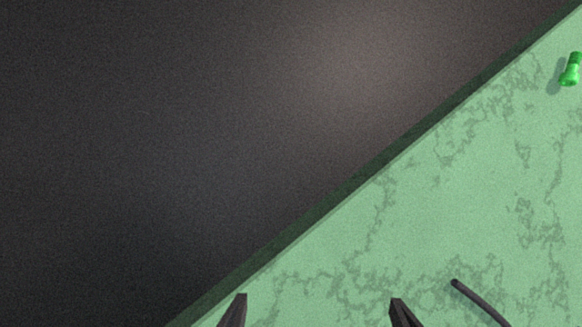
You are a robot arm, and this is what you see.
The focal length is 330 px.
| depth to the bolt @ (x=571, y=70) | 10.3 in |
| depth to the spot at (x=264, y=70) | 35.5 in |
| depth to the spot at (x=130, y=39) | 31.3 in |
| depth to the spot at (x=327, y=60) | 38.0 in |
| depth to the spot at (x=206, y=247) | 33.6 in |
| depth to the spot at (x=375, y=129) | 40.0 in |
